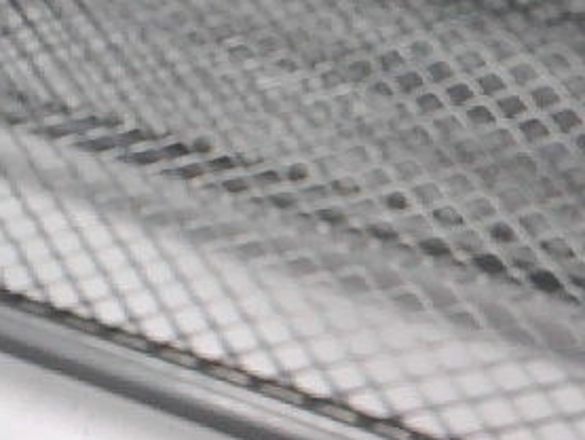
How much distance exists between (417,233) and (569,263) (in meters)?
0.031

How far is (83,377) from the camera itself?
0.365 feet

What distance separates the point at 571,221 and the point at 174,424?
0.298ft

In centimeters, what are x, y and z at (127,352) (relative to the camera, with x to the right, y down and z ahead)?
(-1.7, 1.4, 10.9)

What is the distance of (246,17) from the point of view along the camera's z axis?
235mm

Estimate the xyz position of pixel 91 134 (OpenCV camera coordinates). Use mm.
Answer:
(-45, -19, 237)

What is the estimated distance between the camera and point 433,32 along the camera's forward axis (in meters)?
0.222

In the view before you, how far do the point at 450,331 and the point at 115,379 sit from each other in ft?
0.355

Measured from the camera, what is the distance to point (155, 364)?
10.8 cm

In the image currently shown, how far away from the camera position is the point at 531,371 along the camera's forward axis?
19.9 cm

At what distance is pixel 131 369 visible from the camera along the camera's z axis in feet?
0.356

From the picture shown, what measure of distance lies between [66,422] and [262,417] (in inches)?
5.06

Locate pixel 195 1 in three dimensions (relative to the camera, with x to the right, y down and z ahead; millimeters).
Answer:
(-22, -50, 240)

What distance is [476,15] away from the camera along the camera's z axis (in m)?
0.221

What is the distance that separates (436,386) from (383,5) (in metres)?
0.083

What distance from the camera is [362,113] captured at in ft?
0.726

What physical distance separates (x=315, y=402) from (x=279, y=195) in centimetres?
12.1

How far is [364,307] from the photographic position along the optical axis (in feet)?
0.692
